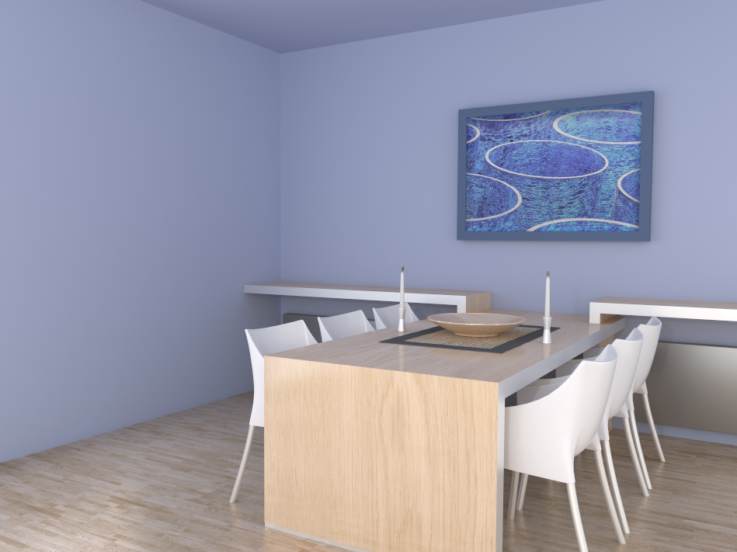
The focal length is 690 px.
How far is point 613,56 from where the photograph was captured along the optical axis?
4310 millimetres

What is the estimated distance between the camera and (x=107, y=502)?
10.2 ft

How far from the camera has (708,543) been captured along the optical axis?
2.74 meters

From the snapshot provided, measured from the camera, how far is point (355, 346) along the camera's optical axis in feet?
10.1

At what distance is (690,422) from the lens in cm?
410

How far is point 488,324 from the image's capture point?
10.6 feet

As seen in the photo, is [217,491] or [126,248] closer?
[217,491]

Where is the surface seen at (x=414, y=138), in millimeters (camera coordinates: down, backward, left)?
(-1002, -5023, -334)

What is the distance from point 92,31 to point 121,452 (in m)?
2.45

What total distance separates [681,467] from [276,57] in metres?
4.13

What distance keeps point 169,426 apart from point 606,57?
3.61 meters

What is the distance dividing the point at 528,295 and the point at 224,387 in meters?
2.32

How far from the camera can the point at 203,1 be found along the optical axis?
14.3ft

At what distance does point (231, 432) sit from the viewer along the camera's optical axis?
4.24m

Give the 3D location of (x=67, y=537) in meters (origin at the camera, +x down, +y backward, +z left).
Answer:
(1.05, -2.74, 1.20)

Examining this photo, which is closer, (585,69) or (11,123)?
(11,123)

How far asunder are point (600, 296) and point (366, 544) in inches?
98.3

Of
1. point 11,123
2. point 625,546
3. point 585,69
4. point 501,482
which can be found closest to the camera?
point 501,482

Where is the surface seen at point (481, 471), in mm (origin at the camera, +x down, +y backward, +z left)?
(672, -2366, -386)

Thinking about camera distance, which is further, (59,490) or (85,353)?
(85,353)

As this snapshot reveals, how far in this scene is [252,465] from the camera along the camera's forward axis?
143 inches

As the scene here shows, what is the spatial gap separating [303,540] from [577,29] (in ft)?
11.5

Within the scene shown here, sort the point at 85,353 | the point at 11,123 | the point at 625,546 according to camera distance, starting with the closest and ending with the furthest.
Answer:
the point at 625,546, the point at 11,123, the point at 85,353
